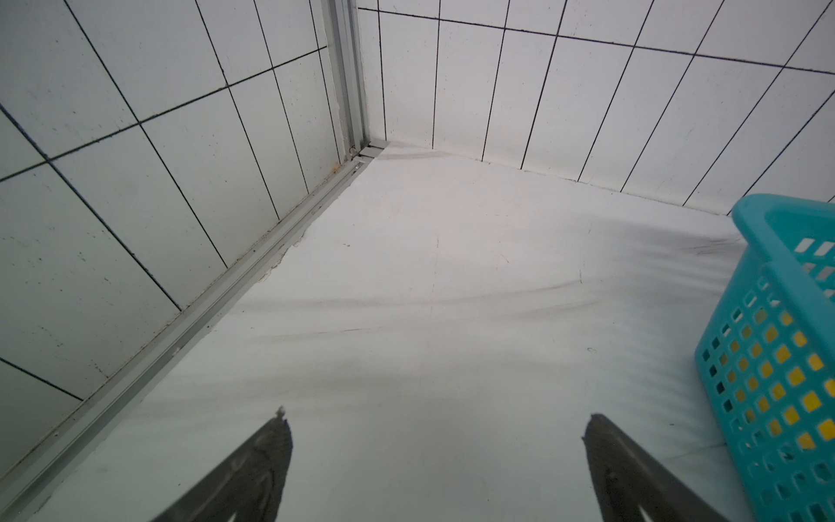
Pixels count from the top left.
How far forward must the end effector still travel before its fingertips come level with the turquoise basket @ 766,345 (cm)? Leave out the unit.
5.5
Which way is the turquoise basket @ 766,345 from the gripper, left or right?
right
